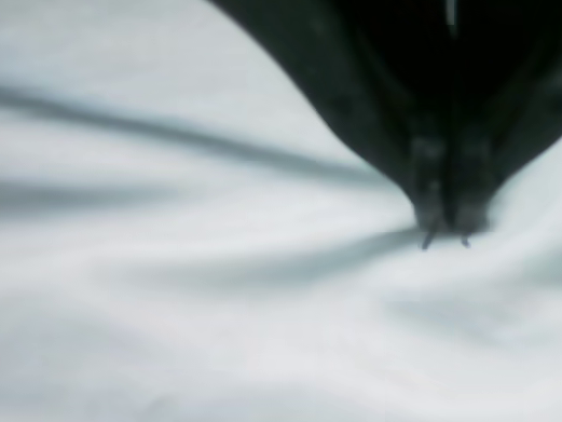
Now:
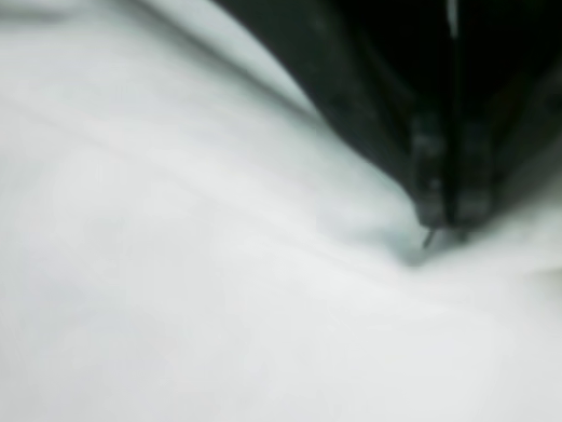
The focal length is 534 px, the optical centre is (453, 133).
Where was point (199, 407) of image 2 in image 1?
out of view
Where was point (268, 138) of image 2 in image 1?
out of view
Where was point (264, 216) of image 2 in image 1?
out of view
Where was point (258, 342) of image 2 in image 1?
out of view
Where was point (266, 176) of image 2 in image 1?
out of view
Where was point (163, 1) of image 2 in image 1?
out of view
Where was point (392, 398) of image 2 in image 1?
out of view
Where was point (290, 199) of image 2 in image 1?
out of view
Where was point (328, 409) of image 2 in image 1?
out of view
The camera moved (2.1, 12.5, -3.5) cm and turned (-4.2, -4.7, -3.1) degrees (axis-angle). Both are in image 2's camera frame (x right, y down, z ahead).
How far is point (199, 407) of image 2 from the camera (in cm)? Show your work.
Match in image 1: out of view, so can't triangulate
Estimated depth ≈ 13.2 cm
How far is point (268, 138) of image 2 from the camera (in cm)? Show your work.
Match in image 1: out of view, so can't triangulate
Estimated depth ≈ 13.3 cm
